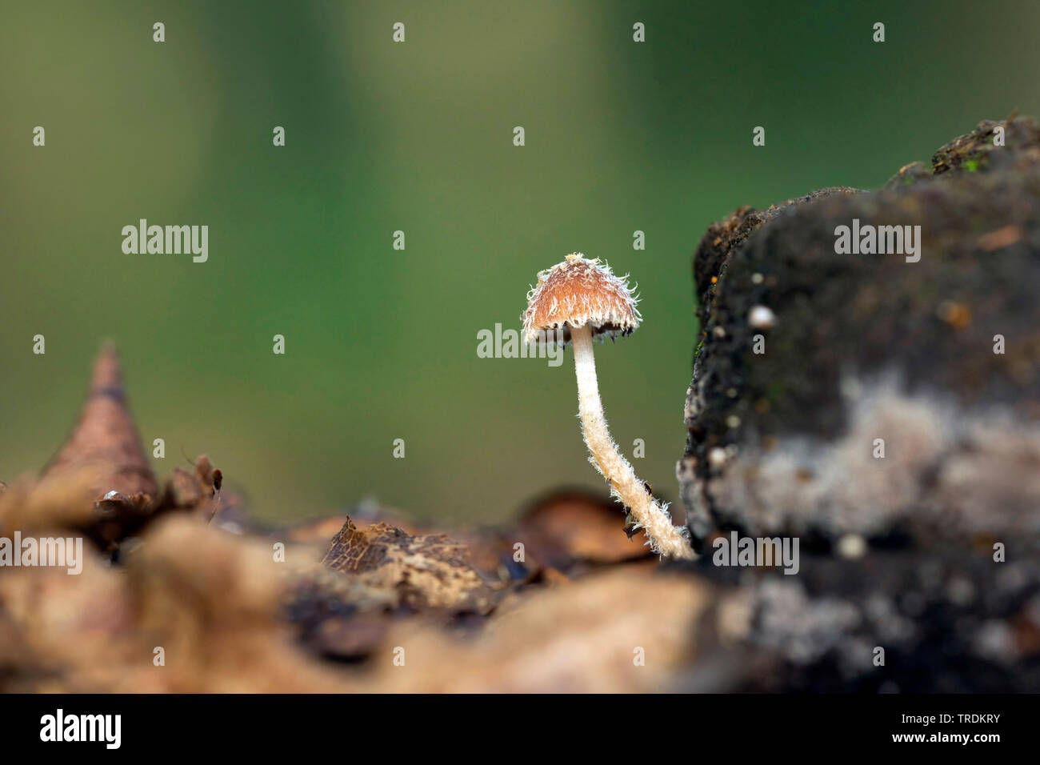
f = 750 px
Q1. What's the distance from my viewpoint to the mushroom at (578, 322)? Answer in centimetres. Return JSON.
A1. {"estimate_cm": 6.7}

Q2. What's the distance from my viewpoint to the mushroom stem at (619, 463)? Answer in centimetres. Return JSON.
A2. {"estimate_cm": 6.8}

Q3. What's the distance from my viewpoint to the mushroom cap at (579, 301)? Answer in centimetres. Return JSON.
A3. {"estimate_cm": 6.7}

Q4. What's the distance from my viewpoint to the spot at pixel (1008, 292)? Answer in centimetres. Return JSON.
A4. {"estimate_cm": 3.7}

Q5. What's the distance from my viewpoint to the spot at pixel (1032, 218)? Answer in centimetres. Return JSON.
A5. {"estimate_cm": 3.8}

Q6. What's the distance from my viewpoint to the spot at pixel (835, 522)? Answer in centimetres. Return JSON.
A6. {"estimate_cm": 3.9}

